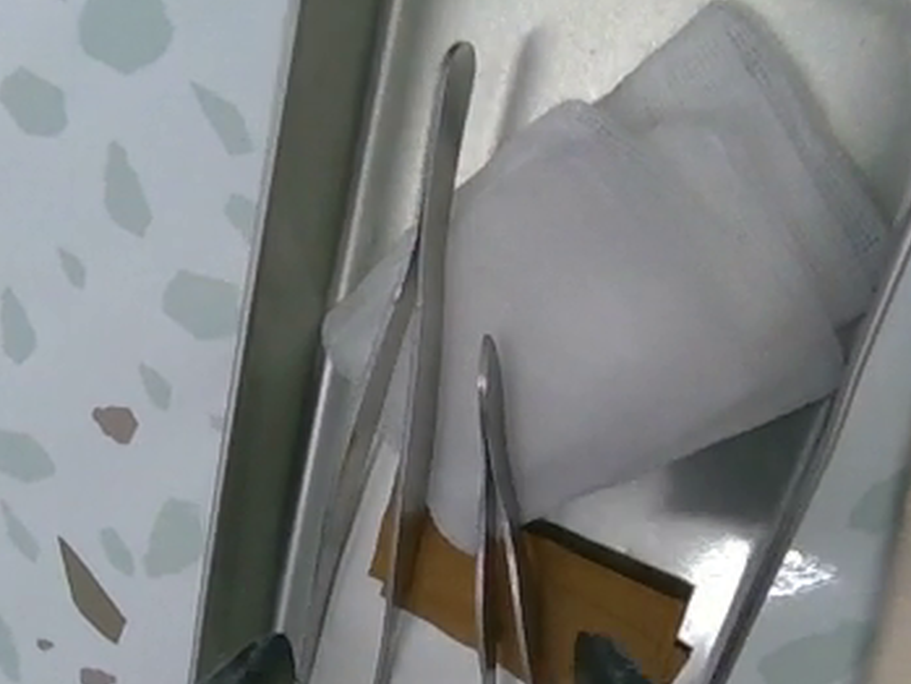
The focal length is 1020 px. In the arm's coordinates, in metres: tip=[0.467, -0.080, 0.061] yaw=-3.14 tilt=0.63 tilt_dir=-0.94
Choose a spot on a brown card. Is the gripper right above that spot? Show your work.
Brown card: pixel (593, 588)
Going straight down, the gripper lands at: (521, 556)
Gap right in the picture ≈ 0.012 m
Gap up in the picture ≈ -0.005 m
Picture right, in the arm's axes = (cos(yaw), sin(yaw)) = (cos(-3.14), sin(-3.14)) = (-1.000, -0.002)
Picture up, in the arm's axes = (-sin(yaw), cos(yaw)) = (0.002, -1.000)
Move = gap right · picture right + gap up · picture up = 0.012 · (-1.000, -0.002) + (-0.005) · (0.002, -1.000) = (-0.012, 0.005) m
Goal = tip + move = (0.467, -0.080) + (-0.012, 0.005) = (0.455, -0.075) m
Length of the move = √((-0.012)² + 0.005²) = 0.013 m
Lined up (within 0.02 m)? 0.013 < 0.02, so yes
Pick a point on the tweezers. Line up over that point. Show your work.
Tweezers: pixel (502, 559)
Going straight down, the gripper lands at: (521, 556)
Gap right in the picture ≈ -0.005 m
Gap up in the picture ≈ -0.002 m
Picture right, in the arm's axes = (cos(yaw), sin(yaw)) = (cos(-3.14), sin(-3.14)) = (-1.000, -0.002)
Picture up, in the arm's axes = (-sin(yaw), cos(yaw)) = (0.002, -1.000)
Move = gap right · picture right + gap up · picture up = -0.005 · (-1.000, -0.002) + (-0.002) · (0.002, -1.000) = (0.005, 0.002) m
Goal = tip + move = (0.467, -0.080) + (0.005, 0.002) = (0.472, -0.078) m
Length of the move = √(0.005² + 0.002²) = 0.005 m
Already lined up (within 0.02 m)? 0.005 < 0.02, so yes
